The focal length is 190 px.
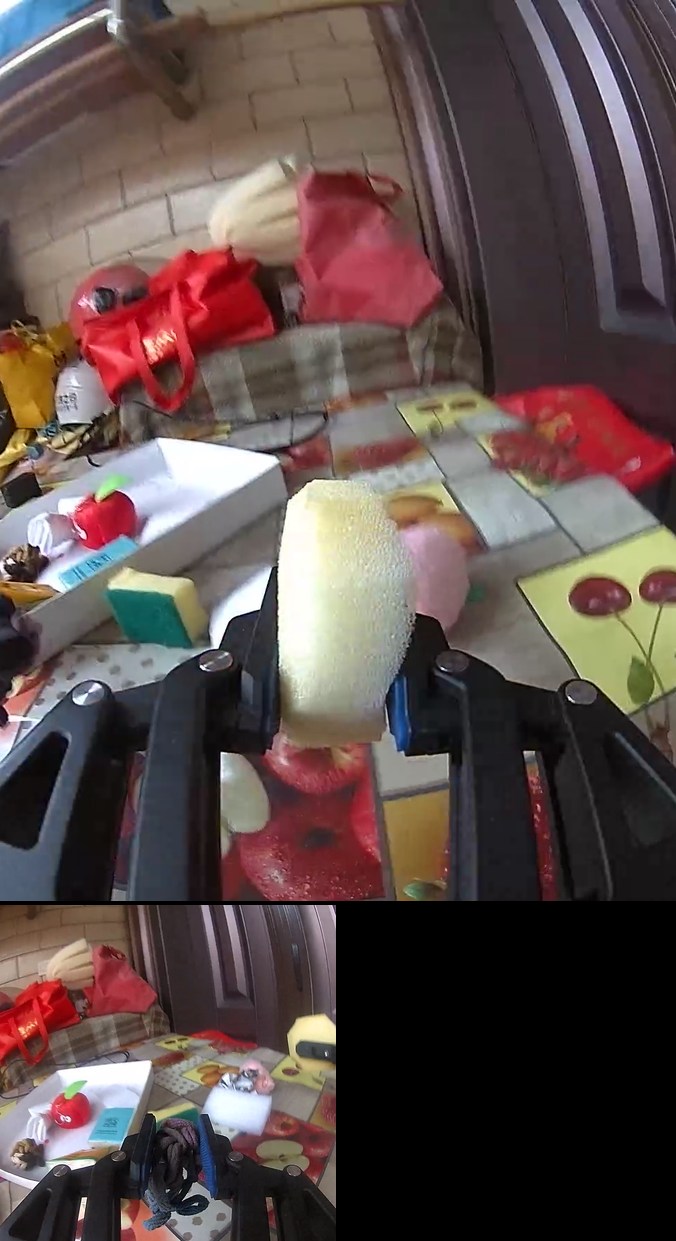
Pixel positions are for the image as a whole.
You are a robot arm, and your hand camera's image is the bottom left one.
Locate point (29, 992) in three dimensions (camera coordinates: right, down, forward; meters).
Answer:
(-0.552, -0.319, 0.578)

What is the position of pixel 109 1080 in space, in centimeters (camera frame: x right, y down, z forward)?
(-13.1, 1.6, 41.7)

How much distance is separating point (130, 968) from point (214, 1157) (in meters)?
0.86

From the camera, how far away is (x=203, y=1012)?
95.3cm

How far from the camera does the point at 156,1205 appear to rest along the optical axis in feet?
0.30

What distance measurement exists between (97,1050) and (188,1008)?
486 millimetres

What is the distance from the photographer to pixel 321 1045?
0.488 feet

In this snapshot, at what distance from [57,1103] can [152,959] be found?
85.0 cm

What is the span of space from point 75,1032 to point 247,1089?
65.4 cm

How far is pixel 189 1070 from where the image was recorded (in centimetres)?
43.6

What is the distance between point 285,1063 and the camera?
1.271ft

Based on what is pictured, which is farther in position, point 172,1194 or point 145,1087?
point 145,1087

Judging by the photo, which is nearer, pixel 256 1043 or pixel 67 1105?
pixel 67 1105

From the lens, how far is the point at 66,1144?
241 millimetres

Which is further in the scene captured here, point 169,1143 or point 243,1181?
point 169,1143

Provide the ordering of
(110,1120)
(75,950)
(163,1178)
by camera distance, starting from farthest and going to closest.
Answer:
(75,950) > (110,1120) > (163,1178)

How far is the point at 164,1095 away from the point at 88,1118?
0.14m

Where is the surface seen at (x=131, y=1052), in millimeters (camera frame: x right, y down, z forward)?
(-122, -69, 633)

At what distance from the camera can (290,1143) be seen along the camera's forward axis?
0.623 ft

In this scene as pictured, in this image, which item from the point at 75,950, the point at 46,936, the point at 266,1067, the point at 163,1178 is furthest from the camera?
the point at 46,936

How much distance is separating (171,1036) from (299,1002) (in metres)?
0.47

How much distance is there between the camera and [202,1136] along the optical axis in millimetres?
97

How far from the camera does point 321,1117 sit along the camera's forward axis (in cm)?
21.1
